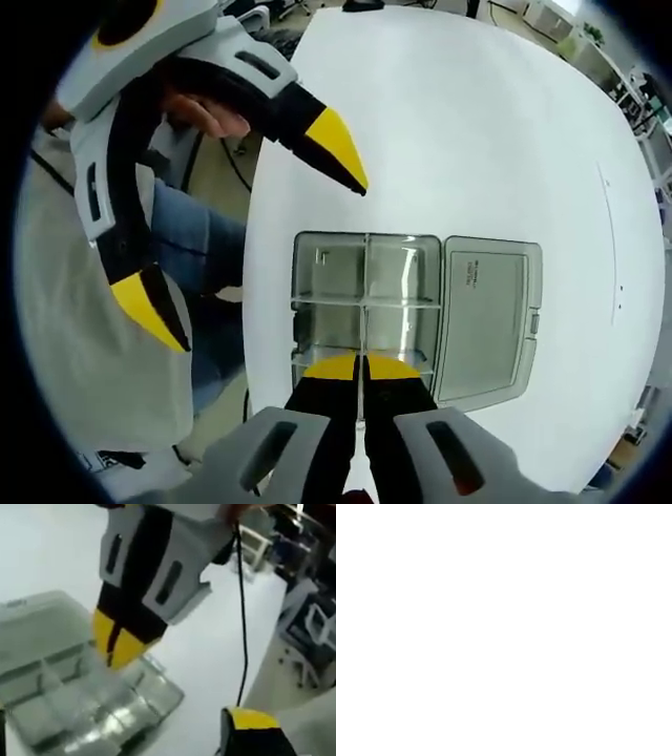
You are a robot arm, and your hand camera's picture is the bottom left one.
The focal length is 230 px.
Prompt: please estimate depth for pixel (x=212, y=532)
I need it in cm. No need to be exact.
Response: 11 centimeters

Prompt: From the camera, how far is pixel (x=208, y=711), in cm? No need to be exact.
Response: 32 centimeters

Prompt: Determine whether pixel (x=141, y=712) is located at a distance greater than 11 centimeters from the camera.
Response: Yes

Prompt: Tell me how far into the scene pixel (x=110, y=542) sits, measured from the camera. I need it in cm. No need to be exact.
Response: 14 centimeters

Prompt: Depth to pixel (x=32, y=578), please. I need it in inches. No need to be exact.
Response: 14 inches

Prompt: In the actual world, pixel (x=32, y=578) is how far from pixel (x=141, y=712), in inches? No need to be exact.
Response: 12 inches

